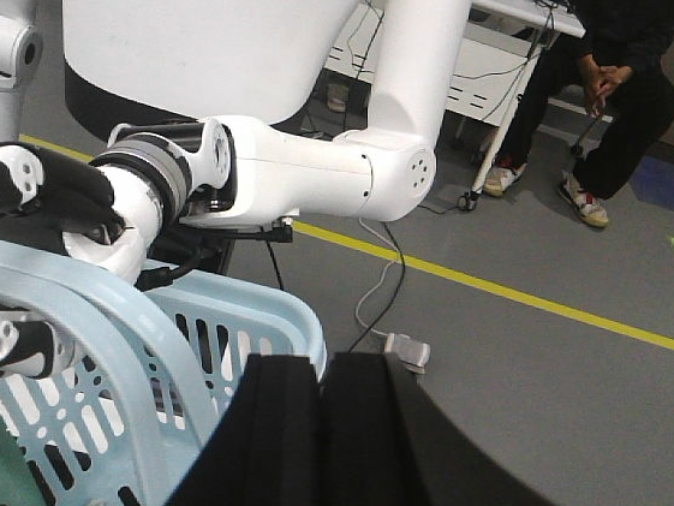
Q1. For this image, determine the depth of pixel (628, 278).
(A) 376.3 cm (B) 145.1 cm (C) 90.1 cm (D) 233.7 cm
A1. D

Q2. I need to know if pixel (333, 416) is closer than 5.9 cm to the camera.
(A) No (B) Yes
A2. A

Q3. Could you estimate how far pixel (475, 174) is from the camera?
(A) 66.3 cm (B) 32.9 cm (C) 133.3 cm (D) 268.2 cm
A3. D

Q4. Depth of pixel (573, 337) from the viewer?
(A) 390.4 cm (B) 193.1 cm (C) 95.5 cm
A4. B

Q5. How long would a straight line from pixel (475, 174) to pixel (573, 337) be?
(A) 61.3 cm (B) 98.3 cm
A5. B

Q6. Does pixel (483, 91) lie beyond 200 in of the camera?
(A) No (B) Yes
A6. A

